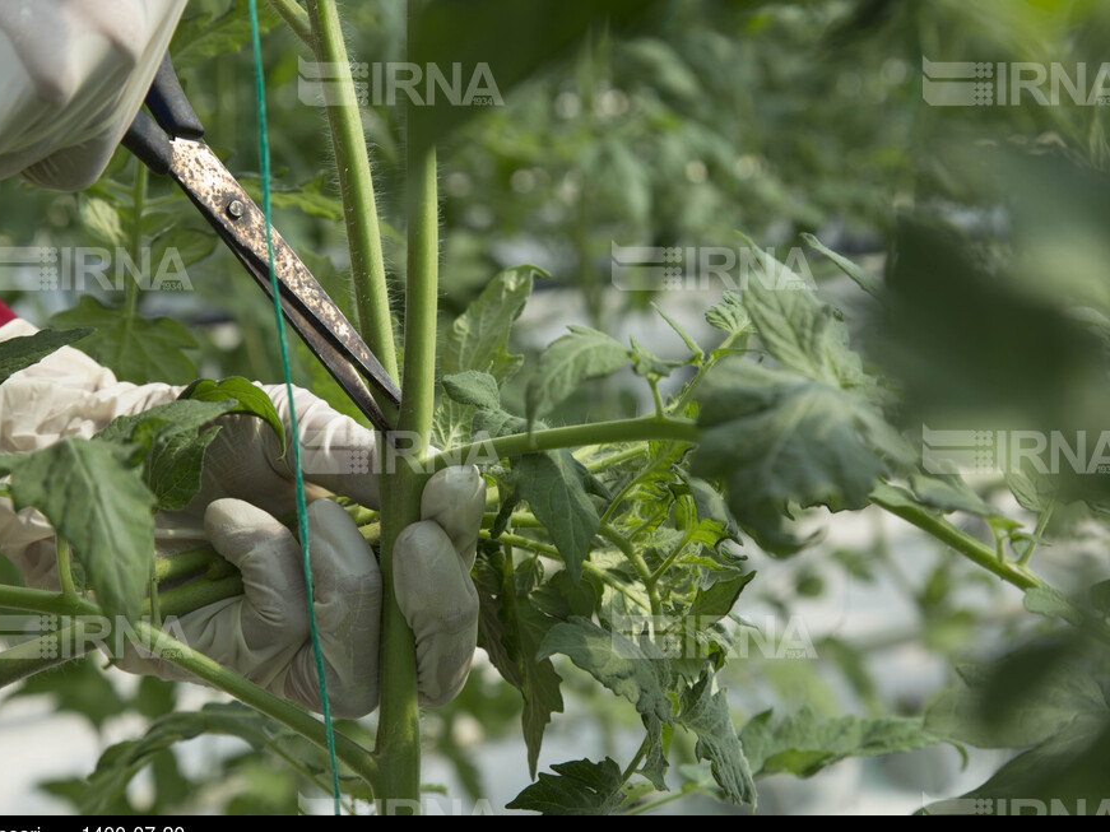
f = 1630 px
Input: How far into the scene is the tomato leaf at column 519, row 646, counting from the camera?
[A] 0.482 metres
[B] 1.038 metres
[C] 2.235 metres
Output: A
